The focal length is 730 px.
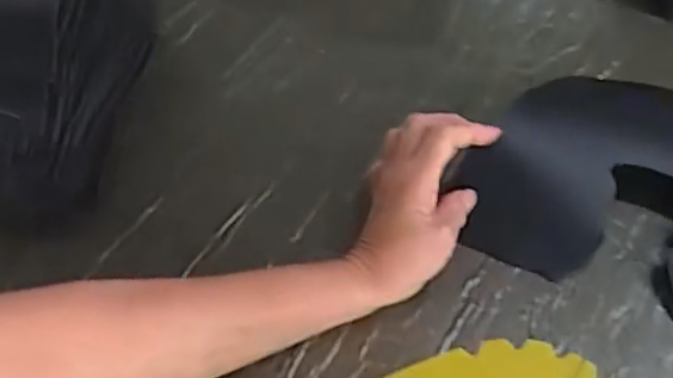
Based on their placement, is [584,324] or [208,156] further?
[208,156]

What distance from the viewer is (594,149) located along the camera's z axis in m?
0.511

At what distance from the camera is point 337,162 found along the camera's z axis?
2.044ft

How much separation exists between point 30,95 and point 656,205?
0.412m

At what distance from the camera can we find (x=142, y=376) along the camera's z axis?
1.298ft

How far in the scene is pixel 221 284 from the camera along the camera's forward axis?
1.397ft

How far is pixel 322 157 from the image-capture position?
2.071 ft

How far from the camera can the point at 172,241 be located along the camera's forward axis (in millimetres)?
641

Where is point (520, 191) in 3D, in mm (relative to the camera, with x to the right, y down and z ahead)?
(132, 1, 511)

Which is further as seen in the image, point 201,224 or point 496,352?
point 201,224

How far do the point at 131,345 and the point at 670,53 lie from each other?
500 mm

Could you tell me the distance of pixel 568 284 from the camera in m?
0.481

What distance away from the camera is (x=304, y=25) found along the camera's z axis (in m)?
0.665

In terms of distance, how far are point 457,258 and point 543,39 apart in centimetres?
23.1

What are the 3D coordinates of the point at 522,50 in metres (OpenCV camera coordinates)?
(0.159, -0.119, 0.617)

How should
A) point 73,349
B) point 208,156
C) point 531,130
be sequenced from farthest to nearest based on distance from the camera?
point 208,156 > point 531,130 > point 73,349

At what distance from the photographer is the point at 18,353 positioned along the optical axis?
14.36 inches

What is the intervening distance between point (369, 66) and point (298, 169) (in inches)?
4.24

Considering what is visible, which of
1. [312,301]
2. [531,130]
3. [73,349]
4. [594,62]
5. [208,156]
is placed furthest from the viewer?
[208,156]

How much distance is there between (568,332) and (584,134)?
0.150 metres

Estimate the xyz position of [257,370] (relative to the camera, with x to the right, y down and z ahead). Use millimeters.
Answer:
(-50, 116, 469)

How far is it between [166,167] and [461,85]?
271 mm

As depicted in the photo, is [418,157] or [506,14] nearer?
[418,157]
